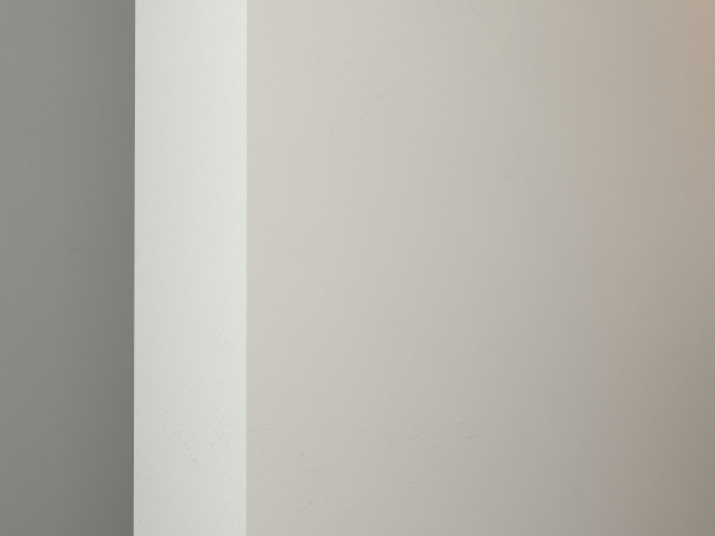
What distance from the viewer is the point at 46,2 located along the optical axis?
1.85 m

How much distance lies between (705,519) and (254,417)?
1.05m

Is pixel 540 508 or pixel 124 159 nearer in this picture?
pixel 540 508

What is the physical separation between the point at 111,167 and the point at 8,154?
21cm

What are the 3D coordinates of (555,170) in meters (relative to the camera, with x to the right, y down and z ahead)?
(0.24, -0.12, 1.21)

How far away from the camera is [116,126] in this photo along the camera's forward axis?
196 centimetres

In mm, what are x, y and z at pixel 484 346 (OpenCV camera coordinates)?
(136, 84, 1073)

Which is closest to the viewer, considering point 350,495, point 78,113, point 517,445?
point 350,495

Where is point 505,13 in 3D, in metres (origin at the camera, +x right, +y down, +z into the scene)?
(0.16, -0.28, 1.12)

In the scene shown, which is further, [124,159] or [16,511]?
[124,159]

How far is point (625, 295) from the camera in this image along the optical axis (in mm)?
1357

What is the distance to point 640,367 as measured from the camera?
1.39 m

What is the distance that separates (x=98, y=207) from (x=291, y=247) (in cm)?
116

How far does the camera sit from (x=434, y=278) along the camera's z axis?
1002mm

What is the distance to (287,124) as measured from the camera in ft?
2.77

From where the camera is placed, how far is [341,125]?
90 cm

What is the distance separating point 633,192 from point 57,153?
1.03 metres

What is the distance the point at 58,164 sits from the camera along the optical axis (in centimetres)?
186

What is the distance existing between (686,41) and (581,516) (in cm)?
77

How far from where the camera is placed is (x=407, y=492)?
37.8 inches

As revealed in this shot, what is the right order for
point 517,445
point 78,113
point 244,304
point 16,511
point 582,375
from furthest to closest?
point 78,113 → point 16,511 → point 582,375 → point 517,445 → point 244,304

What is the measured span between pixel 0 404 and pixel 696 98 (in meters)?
1.26

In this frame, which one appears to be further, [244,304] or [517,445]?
[517,445]
